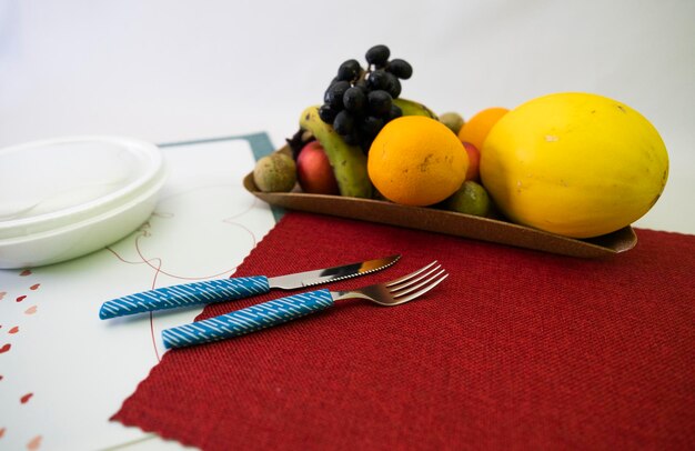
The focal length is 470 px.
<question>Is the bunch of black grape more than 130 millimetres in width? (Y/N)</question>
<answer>N</answer>
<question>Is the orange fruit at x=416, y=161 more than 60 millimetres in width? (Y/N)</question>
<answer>Y</answer>
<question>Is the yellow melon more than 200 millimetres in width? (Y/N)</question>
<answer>N</answer>
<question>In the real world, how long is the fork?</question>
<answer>201 millimetres</answer>
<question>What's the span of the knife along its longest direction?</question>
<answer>219 millimetres</answer>
